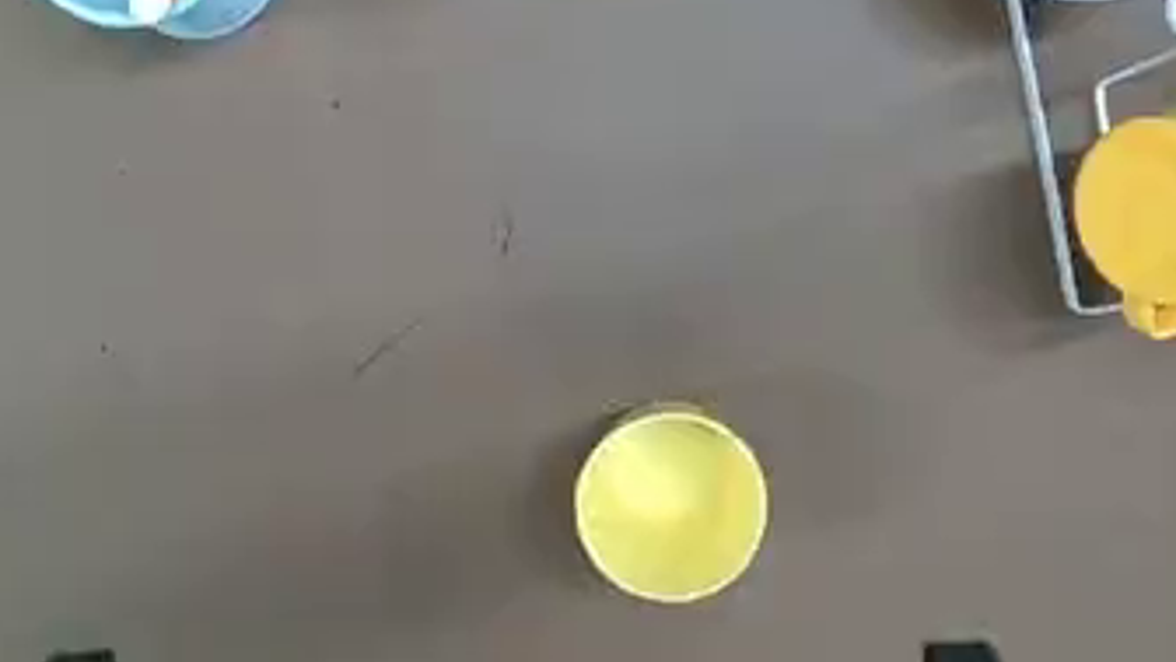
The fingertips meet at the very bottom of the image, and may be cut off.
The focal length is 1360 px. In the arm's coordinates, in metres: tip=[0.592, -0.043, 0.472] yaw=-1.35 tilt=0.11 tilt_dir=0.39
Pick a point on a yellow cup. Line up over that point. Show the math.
Yellow cup: at (670, 502)
Spot straight below the gripper: (614, 287)
Offset right in the image ≈ 0.024 m
Offset up in the image ≈ -0.089 m
Image right, in the arm's axes = (cos(yaw), sin(yaw)) = (cos(-1.35), sin(-1.35)) = (0.219, -0.976)
Image up, in the arm's axes = (-sin(yaw), cos(yaw)) = (0.976, 0.219)
Move = offset right × image right + offset up × image up = 0.024 × (0.219, -0.976) + (-0.089) × (0.976, 0.219) = (-0.082, -0.043) m
Target = tip + move = (0.592, -0.043) + (-0.082, -0.043) = (0.510, -0.086) m
Distance to move = √((-0.082)² + (-0.043)²) = 0.093 m
Lined up before moving (within 0.02 m)? 0.093 ≥ 0.02, so no
